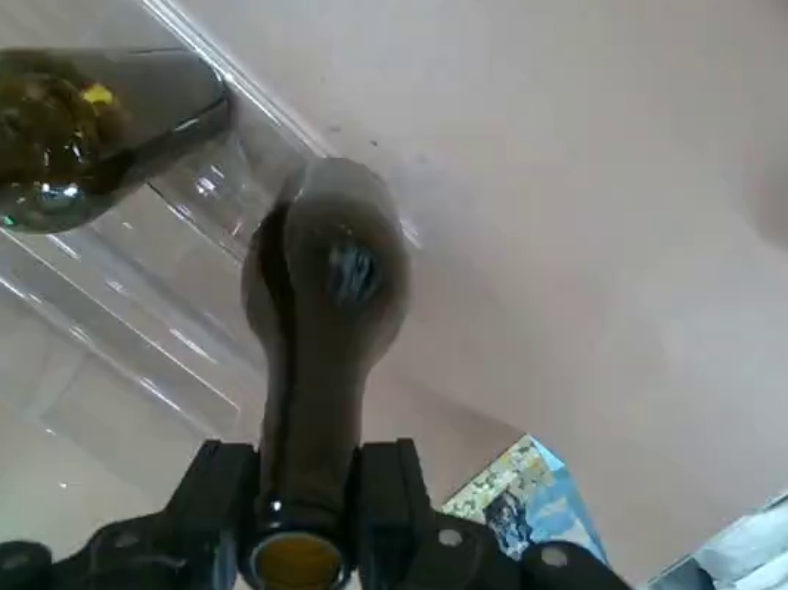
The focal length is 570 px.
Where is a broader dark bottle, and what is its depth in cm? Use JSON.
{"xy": [37, 140], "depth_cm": 19.5}
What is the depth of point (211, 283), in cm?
49.4
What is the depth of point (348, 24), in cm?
42.1
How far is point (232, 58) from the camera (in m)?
0.43
